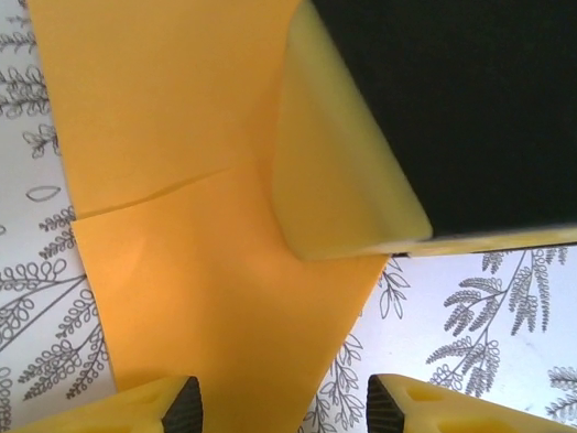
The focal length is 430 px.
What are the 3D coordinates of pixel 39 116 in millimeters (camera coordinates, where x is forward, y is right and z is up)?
(105, -62, 25)

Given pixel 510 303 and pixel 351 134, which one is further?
pixel 510 303

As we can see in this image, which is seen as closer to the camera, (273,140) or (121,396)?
(121,396)

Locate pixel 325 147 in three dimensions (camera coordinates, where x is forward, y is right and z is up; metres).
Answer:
(0.057, 0.005, 0.009)

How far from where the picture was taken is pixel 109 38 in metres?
0.117

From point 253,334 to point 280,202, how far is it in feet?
0.120

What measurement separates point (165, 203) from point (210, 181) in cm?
1.3

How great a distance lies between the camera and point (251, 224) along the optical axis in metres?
0.105

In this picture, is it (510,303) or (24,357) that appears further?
(510,303)

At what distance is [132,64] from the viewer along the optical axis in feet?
0.384

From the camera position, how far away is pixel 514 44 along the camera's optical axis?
43mm

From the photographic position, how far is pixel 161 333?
97mm

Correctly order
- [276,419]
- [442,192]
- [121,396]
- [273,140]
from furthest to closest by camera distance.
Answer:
1. [273,140]
2. [276,419]
3. [121,396]
4. [442,192]

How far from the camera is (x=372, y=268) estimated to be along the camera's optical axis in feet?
0.336

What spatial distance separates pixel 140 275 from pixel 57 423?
0.124ft

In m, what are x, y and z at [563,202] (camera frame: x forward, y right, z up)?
(0.040, 0.025, 0.001)

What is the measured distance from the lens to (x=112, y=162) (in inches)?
4.20

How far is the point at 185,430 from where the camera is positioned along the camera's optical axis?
8.0cm

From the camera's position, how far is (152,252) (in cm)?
10.2

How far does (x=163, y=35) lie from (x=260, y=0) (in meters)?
0.035

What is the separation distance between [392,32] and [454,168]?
0.70 inches

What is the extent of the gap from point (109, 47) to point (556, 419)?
17.0 centimetres

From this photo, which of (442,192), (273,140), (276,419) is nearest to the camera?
(442,192)
